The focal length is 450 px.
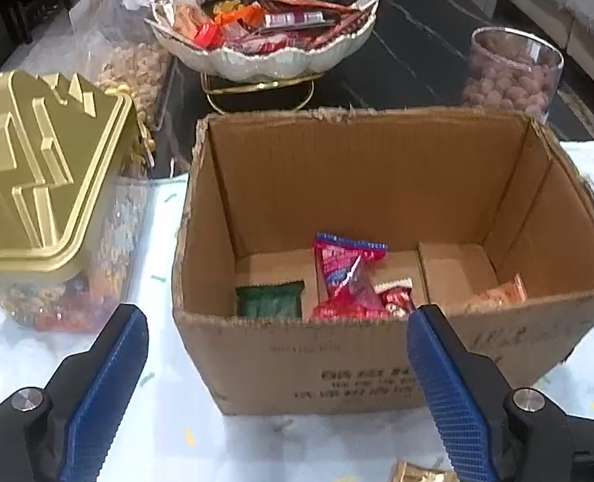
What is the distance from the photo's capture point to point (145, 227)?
0.42 metres

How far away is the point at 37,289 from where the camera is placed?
290mm

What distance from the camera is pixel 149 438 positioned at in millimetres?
294

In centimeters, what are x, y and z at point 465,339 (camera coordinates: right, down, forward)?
(8.2, 4.9, 20.4)

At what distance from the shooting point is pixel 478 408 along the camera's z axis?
0.260 ft

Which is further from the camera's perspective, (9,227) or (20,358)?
(20,358)

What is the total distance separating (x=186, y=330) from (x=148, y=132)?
0.38m

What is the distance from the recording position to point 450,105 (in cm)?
53.9

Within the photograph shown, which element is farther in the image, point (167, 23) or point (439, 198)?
point (167, 23)

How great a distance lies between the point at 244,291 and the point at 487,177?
0.21 meters

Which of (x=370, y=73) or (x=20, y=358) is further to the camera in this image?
(x=370, y=73)

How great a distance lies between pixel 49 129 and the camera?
287 millimetres

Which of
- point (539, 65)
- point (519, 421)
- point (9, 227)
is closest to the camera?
point (519, 421)

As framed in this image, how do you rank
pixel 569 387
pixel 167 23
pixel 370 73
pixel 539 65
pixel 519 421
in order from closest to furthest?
pixel 519 421
pixel 569 387
pixel 539 65
pixel 167 23
pixel 370 73

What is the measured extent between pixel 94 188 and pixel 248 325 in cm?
19.7

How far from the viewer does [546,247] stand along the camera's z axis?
0.28 metres

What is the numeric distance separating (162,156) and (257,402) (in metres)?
0.32

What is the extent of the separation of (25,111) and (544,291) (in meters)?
0.40

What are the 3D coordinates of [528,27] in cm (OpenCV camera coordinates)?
(93.1, -81.5, 145.5)

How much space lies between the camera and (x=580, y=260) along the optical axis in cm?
23.8

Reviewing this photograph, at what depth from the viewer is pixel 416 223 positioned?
1.180 ft

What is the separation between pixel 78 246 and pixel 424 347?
0.825 feet

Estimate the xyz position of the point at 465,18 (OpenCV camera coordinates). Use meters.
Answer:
(0.321, -0.406, 0.718)
